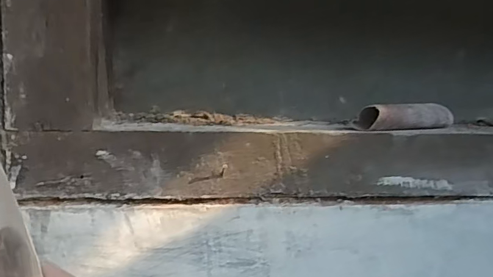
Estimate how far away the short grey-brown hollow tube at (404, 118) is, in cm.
35.1
